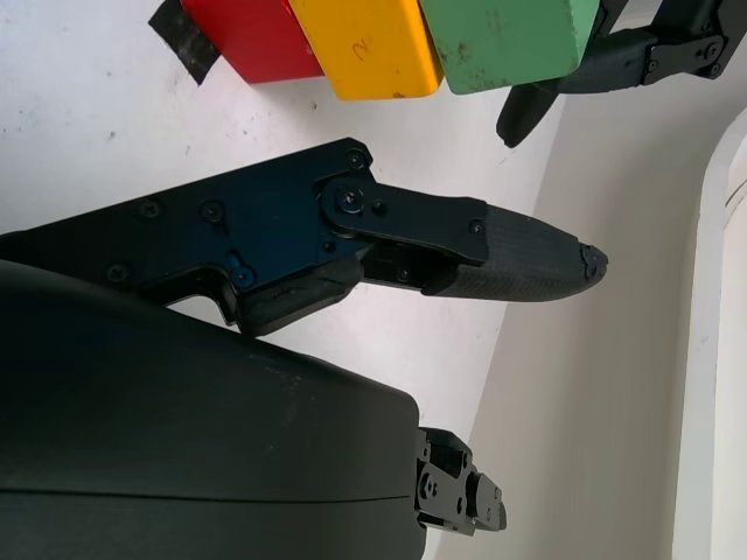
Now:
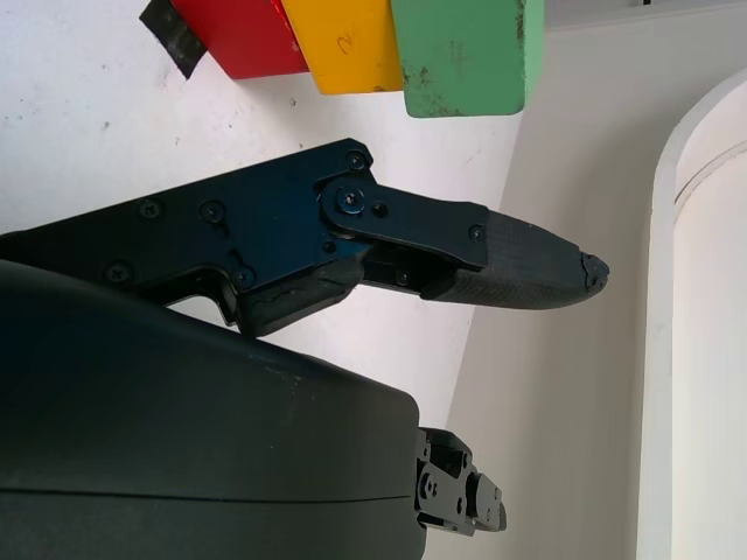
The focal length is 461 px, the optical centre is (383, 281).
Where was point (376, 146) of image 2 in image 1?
[402, 149]
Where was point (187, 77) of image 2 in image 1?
[199, 83]
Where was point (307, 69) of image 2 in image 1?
[323, 74]
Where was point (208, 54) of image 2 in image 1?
[222, 58]
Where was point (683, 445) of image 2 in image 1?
[726, 466]
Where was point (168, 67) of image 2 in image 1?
[178, 73]
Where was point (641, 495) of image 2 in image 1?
[677, 520]
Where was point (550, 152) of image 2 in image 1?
[590, 150]
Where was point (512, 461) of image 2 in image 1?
[540, 471]
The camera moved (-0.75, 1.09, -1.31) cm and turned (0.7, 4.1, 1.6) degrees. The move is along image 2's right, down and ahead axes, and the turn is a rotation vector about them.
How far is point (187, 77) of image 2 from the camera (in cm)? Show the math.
Same point in image 1: (199, 83)
Lens distortion: small
With the camera's turn undone = (199, 83) rotated by (-0.7, -4.1, -1.6) degrees = (155, 89)
Parallax in x = 155 - 187 = -32 px
Pixels from centre = 155 - 383 = -228 px
Depth = (focal length · move right - pixels from centre · move ahead) / parallax = (461 · (-0.75) - (-228) · (-1.31)) / (-32) = (-345.75 - 298.68) / (-32) = -644.43 / (-32) = 20.1 cm
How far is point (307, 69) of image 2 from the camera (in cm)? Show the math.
Same point in image 1: (323, 74)
Lens distortion: small
With the camera's turn undone = (323, 74) rotated by (-0.7, -4.1, -1.6) degrees = (284, 80)
Parallax in x = 284 - 307 = -23 px
Pixels from centre = 284 - 383 = -99 px
Depth = (focal length · move right - pixels from centre · move ahead) / parallax = (461 · (-0.75) - (-99) · (-1.31)) / (-23) = (-345.75 - 129.69) / (-23) = -475.44 / (-23) = 20.7 cm
